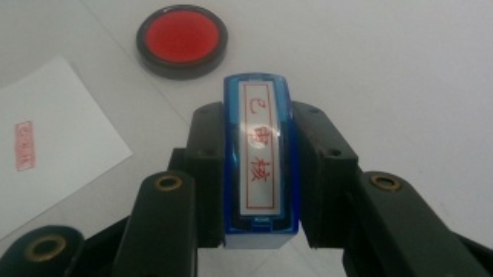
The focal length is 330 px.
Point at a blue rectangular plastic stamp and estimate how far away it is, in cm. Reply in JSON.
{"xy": [261, 175], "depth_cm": 8.8}
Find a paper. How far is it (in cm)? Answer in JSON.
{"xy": [2, 153], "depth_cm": 20.9}
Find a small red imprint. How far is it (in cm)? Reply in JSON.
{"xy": [25, 141], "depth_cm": 21.3}
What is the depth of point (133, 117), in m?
0.226
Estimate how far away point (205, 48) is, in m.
0.246
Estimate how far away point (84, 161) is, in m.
0.207
